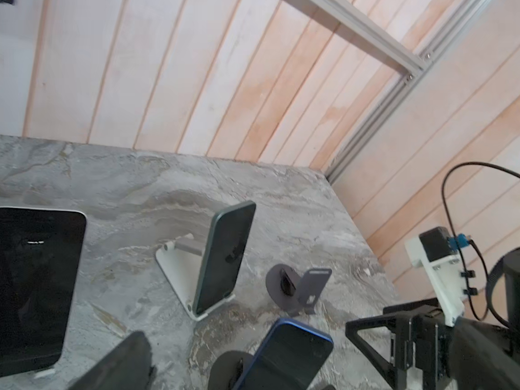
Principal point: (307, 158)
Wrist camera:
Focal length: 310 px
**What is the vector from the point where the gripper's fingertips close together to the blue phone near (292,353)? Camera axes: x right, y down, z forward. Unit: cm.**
(-0.7, 12.5, 22.0)

